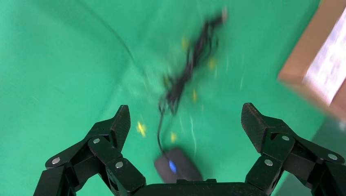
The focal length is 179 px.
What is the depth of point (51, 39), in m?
0.222
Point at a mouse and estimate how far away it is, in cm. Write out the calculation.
Pixel: (178, 165)
Edge pixels: (163, 180), (191, 160)
Apparent span = √((191 − 163)² + (180 − 160)²) = 34 px
True span ≈ 6.1 cm
Depth = focal length × true span ÷ apparent span = 179 × 6.1 ÷ 34 = 32.1 cm
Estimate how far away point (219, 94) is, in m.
0.313
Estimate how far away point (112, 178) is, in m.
0.079
